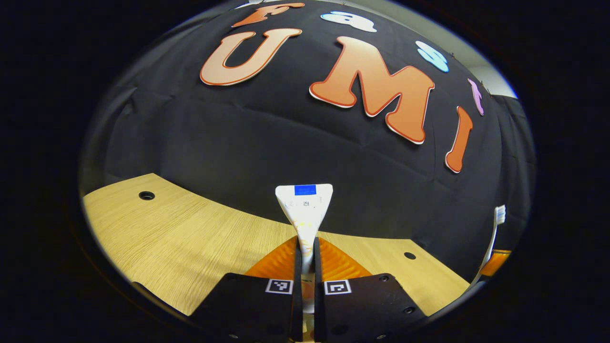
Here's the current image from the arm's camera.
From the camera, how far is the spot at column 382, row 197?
42.3 centimetres.
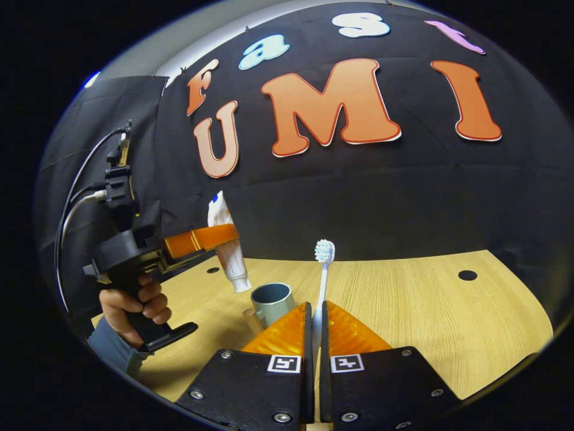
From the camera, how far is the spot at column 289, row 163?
54.8 centimetres.
